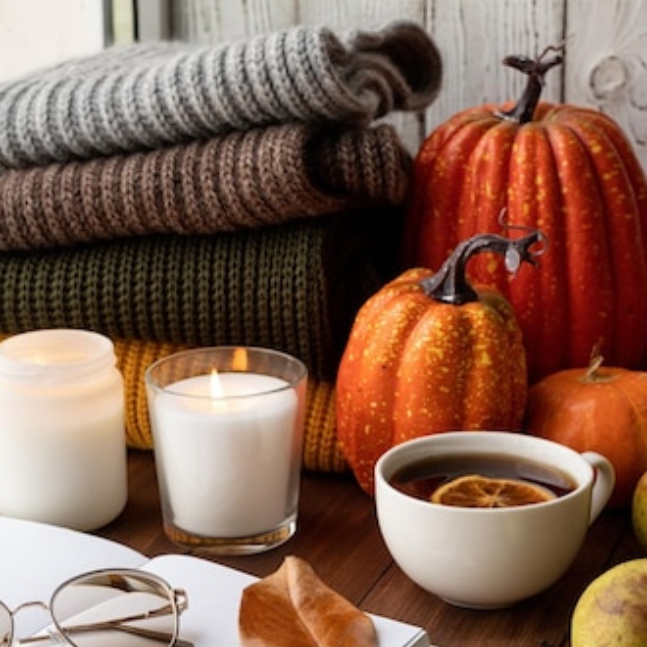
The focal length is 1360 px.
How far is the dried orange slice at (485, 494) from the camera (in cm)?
76.6
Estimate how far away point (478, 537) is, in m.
0.746
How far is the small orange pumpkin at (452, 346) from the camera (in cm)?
86.5
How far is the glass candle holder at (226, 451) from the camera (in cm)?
85.3
